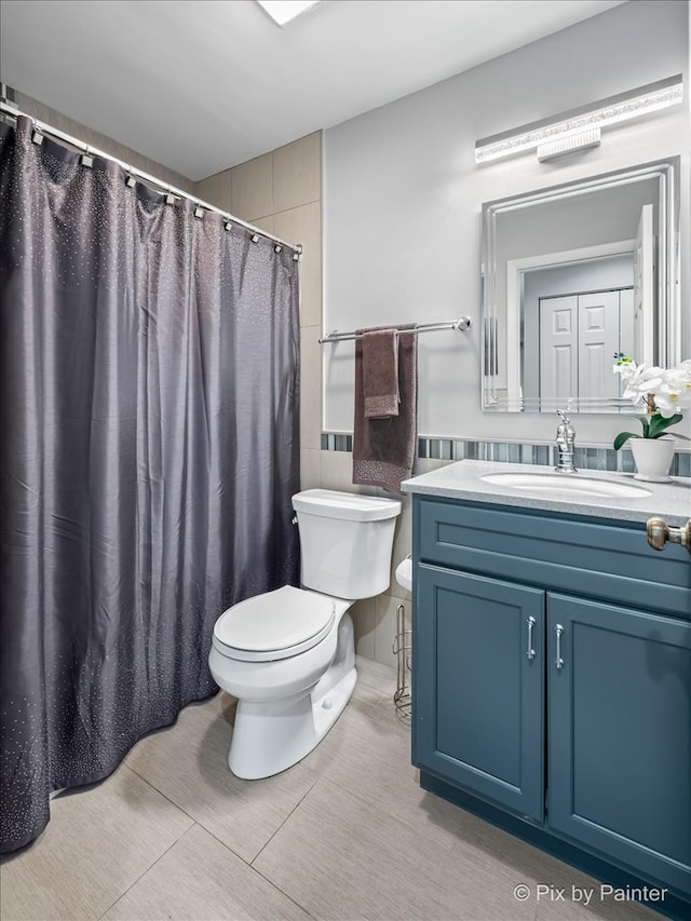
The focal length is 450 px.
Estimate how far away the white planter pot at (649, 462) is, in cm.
132.0
